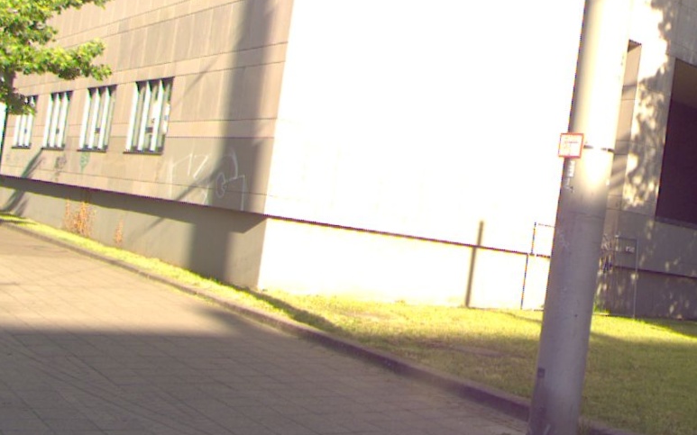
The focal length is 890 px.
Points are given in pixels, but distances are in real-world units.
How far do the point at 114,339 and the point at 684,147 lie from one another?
22.8 m

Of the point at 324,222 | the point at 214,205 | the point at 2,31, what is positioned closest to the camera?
the point at 324,222

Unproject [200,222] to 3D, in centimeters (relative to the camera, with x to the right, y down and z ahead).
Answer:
(-289, 12, 1864)

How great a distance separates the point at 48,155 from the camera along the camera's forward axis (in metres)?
28.6

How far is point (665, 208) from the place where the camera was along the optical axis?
1093 inches

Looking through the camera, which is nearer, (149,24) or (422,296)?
(422,296)

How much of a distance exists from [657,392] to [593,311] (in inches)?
139

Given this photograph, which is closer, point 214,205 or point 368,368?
point 368,368

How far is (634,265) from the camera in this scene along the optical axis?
68.7ft

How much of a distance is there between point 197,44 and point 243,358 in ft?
36.8

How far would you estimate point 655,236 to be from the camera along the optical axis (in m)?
21.3

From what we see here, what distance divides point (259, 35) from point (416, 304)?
5.80 m

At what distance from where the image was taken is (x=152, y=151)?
21171mm

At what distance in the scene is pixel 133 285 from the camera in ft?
50.8

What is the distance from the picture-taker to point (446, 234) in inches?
707

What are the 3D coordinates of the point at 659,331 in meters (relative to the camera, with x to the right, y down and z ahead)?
(6.47, 2.30, 17.80)

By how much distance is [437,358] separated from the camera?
34.8 ft

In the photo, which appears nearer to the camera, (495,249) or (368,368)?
(368,368)

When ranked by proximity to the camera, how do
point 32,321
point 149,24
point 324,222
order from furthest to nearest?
point 149,24
point 324,222
point 32,321

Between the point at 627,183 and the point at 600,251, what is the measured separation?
14.3 meters

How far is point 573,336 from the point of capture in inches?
276

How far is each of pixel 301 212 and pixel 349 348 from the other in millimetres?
5962

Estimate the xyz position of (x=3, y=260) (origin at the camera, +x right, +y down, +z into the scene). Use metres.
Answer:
(-6.20, 0.78, 17.62)
